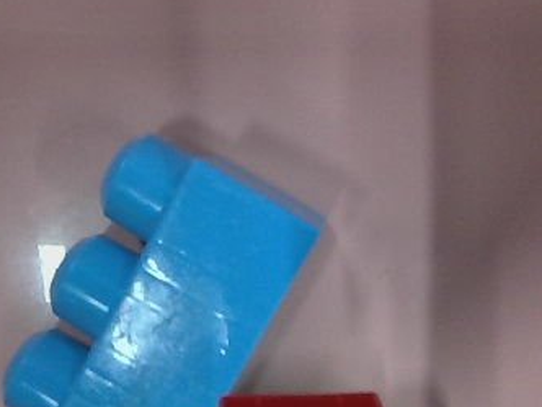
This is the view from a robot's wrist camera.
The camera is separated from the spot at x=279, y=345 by 23.4 centimetres.
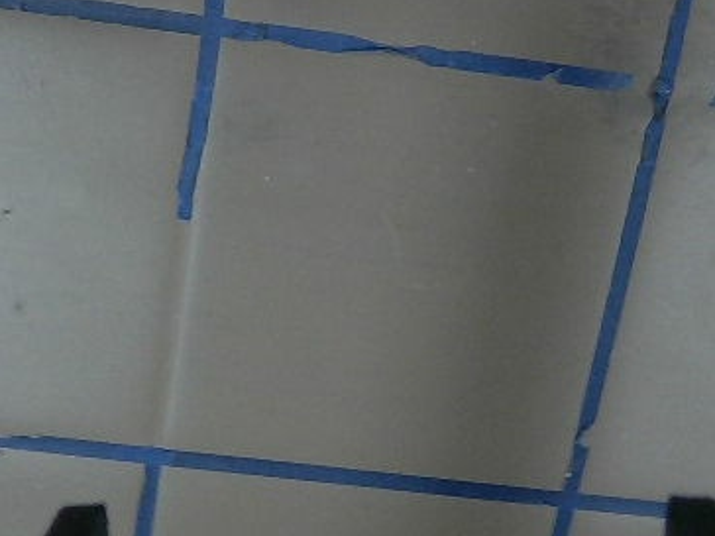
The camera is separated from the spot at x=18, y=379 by 49.7 centimetres.
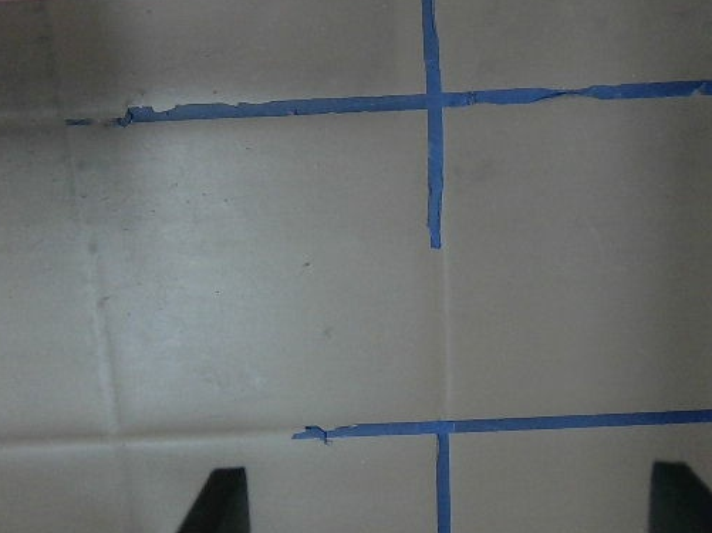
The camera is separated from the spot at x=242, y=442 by 51.1 centimetres.
